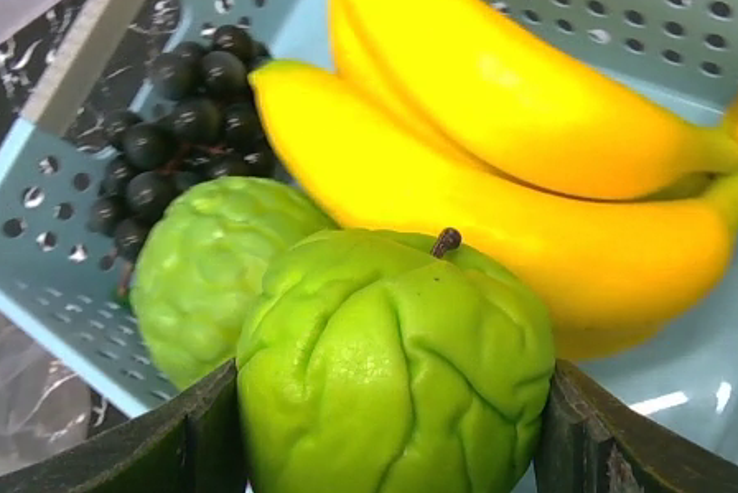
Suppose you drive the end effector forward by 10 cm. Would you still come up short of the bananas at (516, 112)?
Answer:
Nope
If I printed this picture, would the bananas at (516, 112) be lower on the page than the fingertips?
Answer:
Nope.
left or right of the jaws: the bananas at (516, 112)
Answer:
Right, judging by the image.
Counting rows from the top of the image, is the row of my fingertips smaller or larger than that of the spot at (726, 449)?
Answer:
The row number is smaller for the fingertips.
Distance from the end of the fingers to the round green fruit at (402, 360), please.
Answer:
The gap is 0.04 m.
